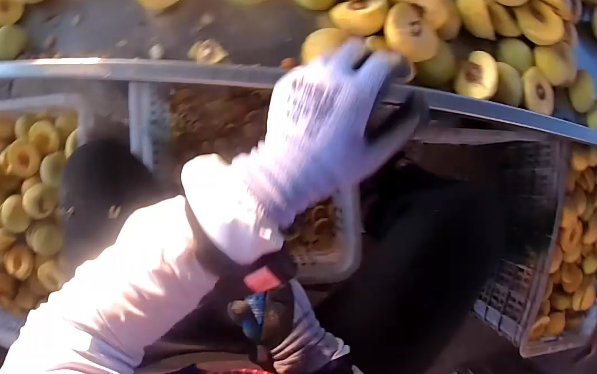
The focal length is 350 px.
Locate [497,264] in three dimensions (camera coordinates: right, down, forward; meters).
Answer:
(0.521, 0.203, 0.770)

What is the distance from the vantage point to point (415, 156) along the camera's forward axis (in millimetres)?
765

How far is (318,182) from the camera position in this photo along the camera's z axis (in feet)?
0.77

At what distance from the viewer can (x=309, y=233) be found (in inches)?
25.62

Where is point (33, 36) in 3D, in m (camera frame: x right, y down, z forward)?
(-0.370, -0.215, 0.354)

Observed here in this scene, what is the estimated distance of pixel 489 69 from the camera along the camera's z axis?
36.6 centimetres

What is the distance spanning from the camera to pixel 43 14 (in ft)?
1.18

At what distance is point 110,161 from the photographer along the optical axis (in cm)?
39.9

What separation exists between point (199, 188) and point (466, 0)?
403 millimetres

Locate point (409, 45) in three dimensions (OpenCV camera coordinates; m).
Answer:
(0.125, -0.144, 0.338)

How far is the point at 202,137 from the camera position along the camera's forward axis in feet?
2.15

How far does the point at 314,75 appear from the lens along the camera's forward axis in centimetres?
22.9

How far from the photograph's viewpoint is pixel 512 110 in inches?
16.12

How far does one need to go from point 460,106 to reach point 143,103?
47.2 cm
